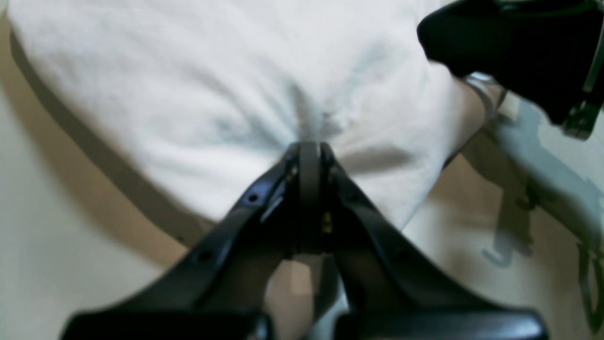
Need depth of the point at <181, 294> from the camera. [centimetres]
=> 5.2
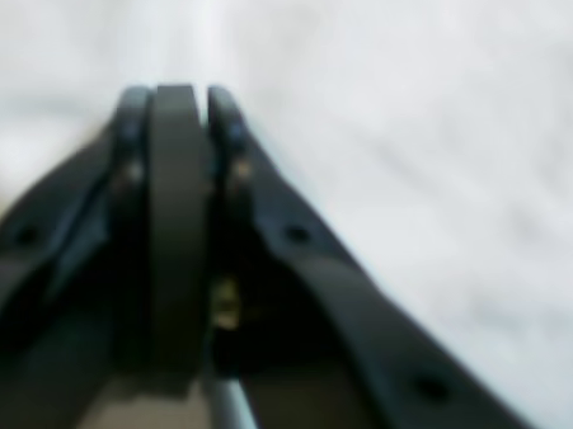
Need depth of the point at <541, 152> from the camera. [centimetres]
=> 15.6
